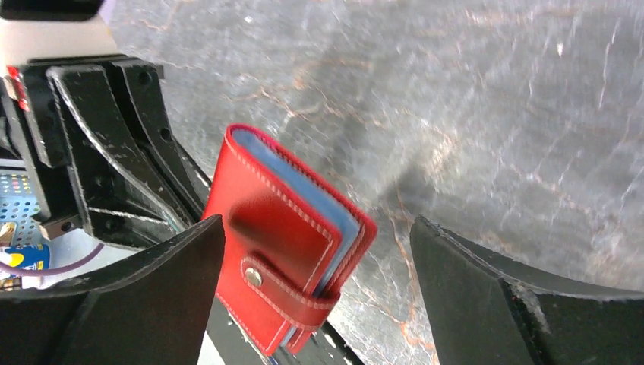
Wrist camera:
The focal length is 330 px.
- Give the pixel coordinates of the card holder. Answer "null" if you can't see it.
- <281, 243>
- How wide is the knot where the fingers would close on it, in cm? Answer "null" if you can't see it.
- null
